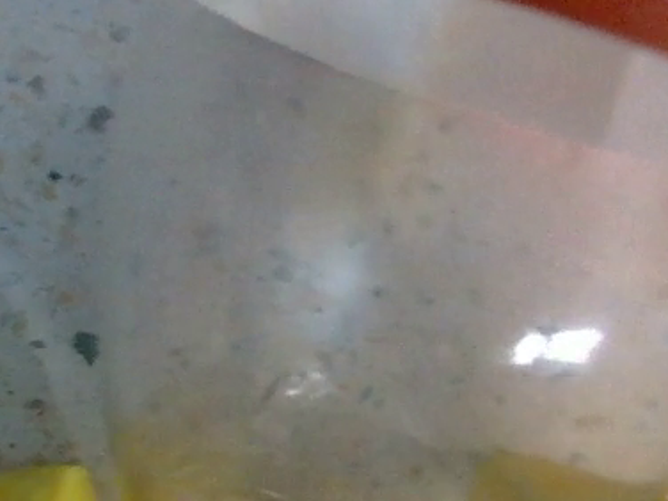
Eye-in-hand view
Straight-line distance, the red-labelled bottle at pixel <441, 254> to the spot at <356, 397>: 2.1 cm.
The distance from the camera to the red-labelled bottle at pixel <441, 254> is 9.1 cm.
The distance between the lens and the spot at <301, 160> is 8.6 cm.
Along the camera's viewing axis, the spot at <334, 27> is 8.5 cm out.
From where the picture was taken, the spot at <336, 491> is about 8.5 cm away.
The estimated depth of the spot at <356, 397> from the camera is 8.9 cm.
